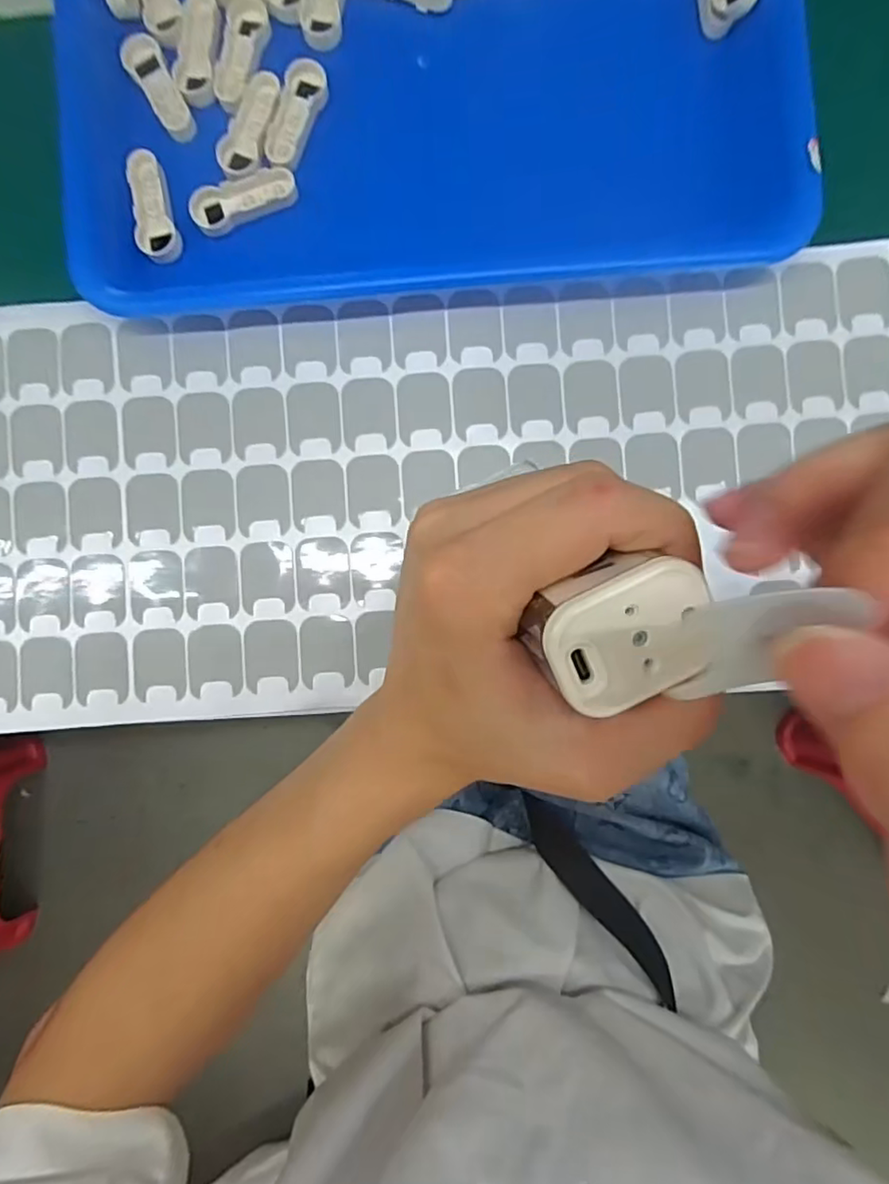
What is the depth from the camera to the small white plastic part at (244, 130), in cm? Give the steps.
Edges: (262, 70), (231, 178)
Real size parallel to the image plane ≈ 5.3 cm
Size in pixels = √((262 - 231)² + (178 - 70)²) = 112 px
Focal length ≈ 610 px
Distance from the camera = focal length × real size / size in pixels = 610 × 5.3 / 112 = 28.9 cm
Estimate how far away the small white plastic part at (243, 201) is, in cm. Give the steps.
Edges: (190, 217), (296, 184)
Real size parallel to the image plane ≈ 5.3 cm
Size in pixels = √((296 - 190)² + (217 - 184)²) = 111 px
Distance from the camera = focal length × real size / size in pixels = 610 × 5.3 / 111 = 29.1 cm
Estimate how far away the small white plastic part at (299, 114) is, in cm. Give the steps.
Edges: (314, 61), (280, 167)
Real size parallel to the image plane ≈ 5.3 cm
Size in pixels = √((314 - 280)² + (167 - 61)²) = 111 px
Distance from the camera = focal length × real size / size in pixels = 610 × 5.3 / 111 = 29.1 cm
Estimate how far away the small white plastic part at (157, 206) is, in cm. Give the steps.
Edges: (134, 150), (164, 263)
Real size parallel to the image plane ≈ 5.6 cm
Size in pixels = √((164 - 134)² + (263 - 150)²) = 117 px
Distance from the camera = focal length × real size / size in pixels = 610 × 5.6 / 117 = 29.2 cm
